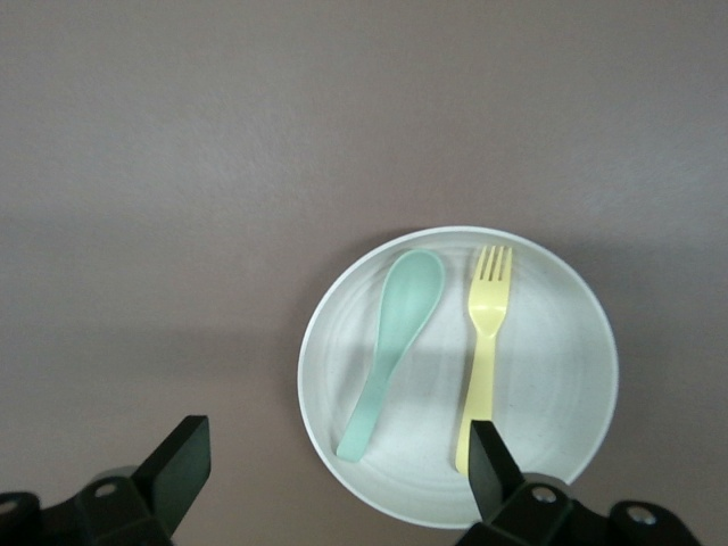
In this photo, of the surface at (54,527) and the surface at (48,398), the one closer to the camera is the surface at (54,527).
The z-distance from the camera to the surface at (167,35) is 11 in.
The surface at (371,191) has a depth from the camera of 11 in.
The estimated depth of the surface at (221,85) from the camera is 11 in.
